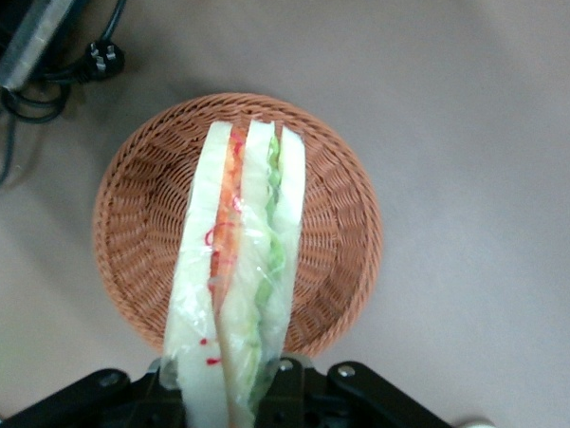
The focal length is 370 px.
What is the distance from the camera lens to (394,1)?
1.236 feet

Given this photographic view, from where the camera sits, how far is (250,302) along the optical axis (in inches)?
4.14

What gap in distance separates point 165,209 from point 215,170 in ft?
1.00

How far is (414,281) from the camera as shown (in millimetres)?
423

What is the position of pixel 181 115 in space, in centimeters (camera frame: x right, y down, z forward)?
(-9.8, -9.3, 34.7)

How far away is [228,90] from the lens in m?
0.40

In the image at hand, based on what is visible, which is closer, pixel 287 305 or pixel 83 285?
pixel 287 305

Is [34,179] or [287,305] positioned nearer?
[287,305]

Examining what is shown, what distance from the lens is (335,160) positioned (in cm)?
36.1

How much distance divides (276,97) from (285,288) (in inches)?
12.59

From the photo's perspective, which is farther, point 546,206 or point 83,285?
point 83,285

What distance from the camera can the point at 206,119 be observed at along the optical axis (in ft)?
1.18

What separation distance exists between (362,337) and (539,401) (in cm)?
22.5

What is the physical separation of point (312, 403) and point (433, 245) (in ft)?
1.14

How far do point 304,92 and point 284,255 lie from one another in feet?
1.03

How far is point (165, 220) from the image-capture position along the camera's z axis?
407mm

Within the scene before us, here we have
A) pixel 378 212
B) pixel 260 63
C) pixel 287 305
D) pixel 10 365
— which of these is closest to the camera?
pixel 287 305

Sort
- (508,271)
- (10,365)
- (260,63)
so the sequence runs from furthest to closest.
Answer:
(10,365)
(508,271)
(260,63)

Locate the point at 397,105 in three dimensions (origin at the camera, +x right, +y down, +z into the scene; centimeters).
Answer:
(12.0, -11.5, 39.3)

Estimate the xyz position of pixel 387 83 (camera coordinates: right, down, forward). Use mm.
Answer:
(108, -138, 389)

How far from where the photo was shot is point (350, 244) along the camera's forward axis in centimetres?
39.4

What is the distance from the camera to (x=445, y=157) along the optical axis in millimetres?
399

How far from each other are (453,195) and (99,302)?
0.43 meters
